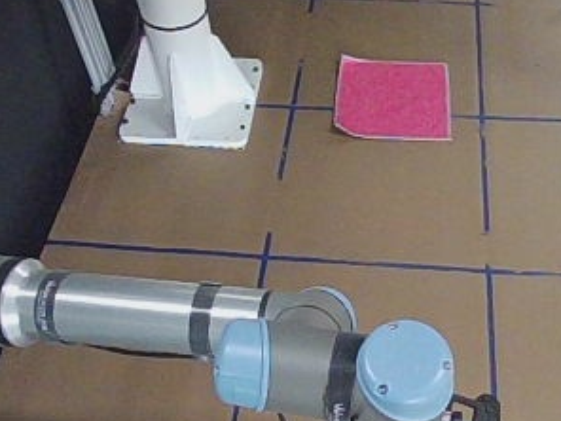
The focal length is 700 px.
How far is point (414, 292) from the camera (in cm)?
120.8
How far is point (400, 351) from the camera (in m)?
0.539
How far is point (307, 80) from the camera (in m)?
1.531
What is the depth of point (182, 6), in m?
1.239
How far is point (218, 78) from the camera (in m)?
1.404
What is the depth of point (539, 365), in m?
1.129
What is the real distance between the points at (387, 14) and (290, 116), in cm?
42.2
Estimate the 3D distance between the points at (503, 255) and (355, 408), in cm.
76.1
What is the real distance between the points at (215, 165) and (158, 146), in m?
0.132
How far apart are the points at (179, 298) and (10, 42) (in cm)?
82.9
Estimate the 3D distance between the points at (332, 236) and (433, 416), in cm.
75.4
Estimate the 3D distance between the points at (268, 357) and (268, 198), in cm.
81.1
